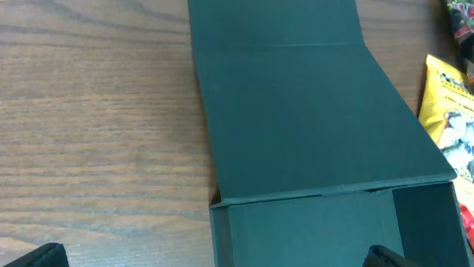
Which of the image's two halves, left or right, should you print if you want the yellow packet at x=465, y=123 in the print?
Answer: right
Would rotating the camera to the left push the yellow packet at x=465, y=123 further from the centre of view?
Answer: yes
